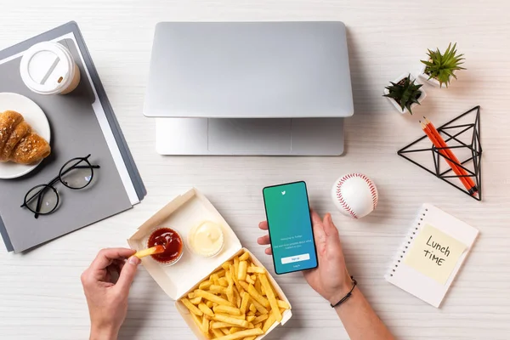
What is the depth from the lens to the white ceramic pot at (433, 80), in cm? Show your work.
Edge pixels: (422, 65), (456, 79)
Actual size across the line of sight ≈ 8.0 cm
Size in the image = √((456 - 422)² + (79 - 65)²) = 37 px
Focal length ≈ 370 px
Depth = focal length · actual size / size in the image = 370 · 8.0 / 37 = 80.0 cm
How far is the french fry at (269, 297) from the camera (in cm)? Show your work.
Edge pixels: (261, 273), (280, 322)
Actual size across the line of sight ≈ 10.8 cm
Size in the image = √((280 - 261)² + (322 - 273)²) = 53 px
Depth = focal length · actual size / size in the image = 370 · 10.8 / 53 = 75.4 cm
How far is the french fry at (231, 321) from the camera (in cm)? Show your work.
Edge pixels: (213, 317), (248, 324)
Actual size across the line of sight ≈ 7.3 cm
Size in the image = √((248 - 213)² + (324 - 317)²) = 36 px
Depth = focal length · actual size / size in the image = 370 · 7.3 / 36 = 75.0 cm
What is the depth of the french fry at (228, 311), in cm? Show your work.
Edge pixels: (213, 308), (240, 312)
Actual size across the line of sight ≈ 5.6 cm
Size in the image = √((240 - 213)² + (312 - 308)²) = 27 px
Depth = focal length · actual size / size in the image = 370 · 5.6 / 27 = 76.7 cm
